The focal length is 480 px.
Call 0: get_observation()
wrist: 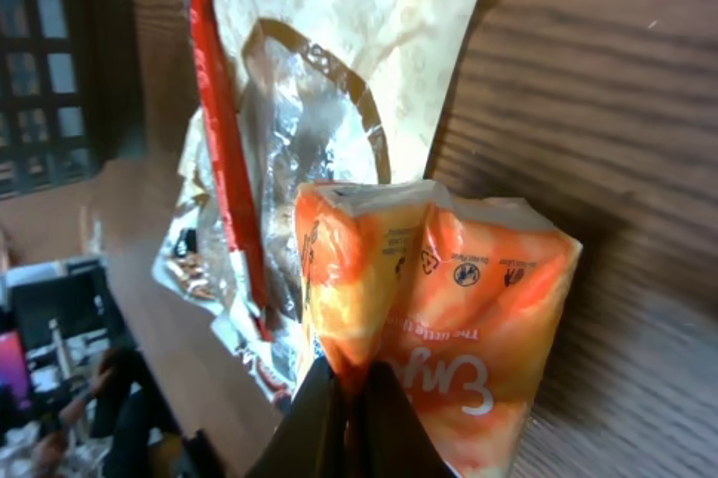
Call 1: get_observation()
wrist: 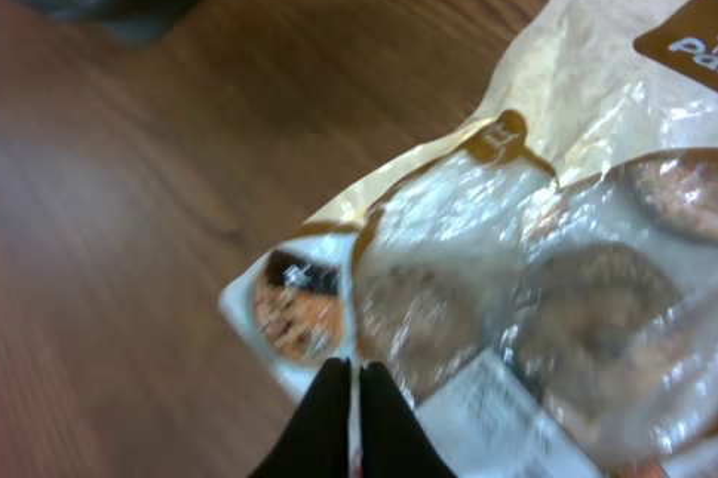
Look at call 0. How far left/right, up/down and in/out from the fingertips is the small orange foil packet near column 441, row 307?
right: 1.6 cm, then up: 1.6 cm, then forward: 0.3 cm
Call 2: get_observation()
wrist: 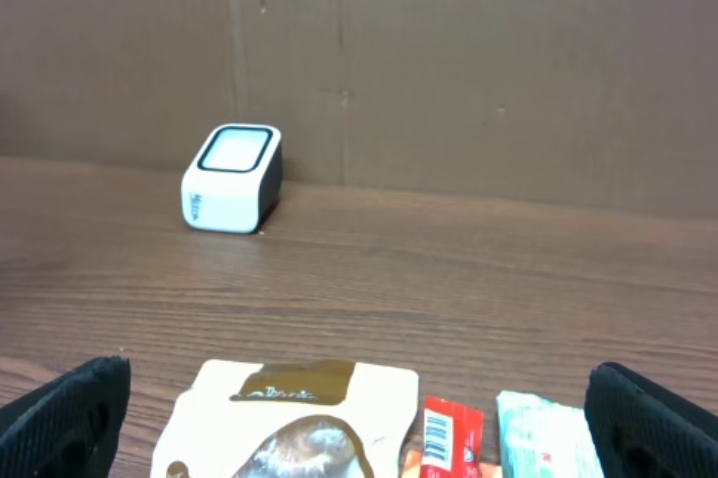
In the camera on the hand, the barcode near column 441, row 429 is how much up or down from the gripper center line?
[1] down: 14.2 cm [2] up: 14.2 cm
[1]
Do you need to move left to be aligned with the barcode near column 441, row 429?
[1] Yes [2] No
[2]
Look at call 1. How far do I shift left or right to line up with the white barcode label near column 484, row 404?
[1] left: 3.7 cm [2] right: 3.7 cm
[2]
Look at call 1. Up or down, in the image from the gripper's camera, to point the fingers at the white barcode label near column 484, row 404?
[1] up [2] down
[2]
